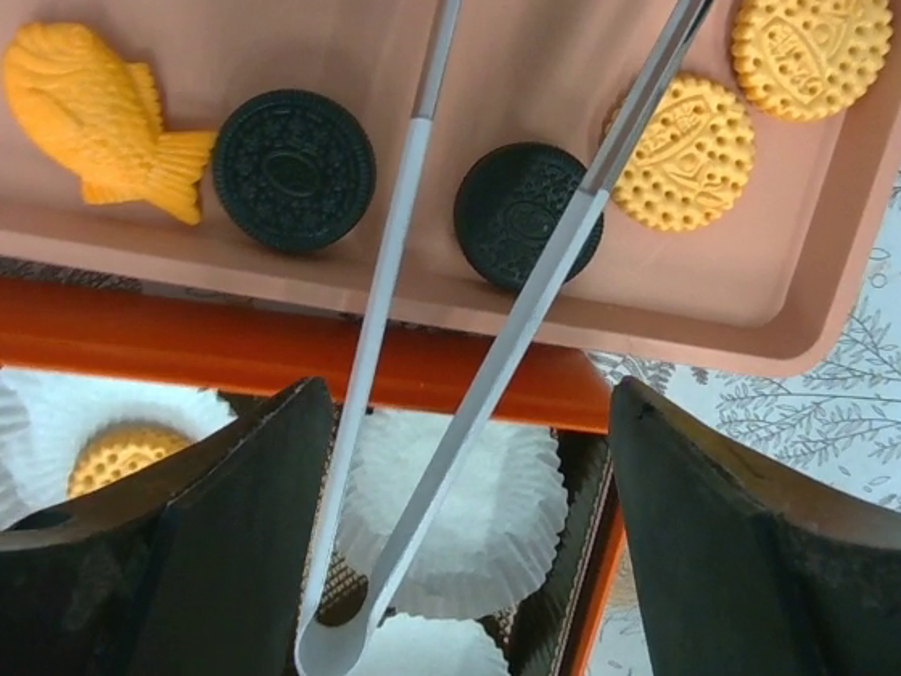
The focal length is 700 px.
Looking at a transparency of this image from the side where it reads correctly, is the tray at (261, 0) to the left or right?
Left.

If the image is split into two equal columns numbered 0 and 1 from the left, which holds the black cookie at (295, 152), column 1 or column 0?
Column 0.

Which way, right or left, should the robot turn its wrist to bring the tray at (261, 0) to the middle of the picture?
Left.

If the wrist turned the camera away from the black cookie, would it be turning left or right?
Right.

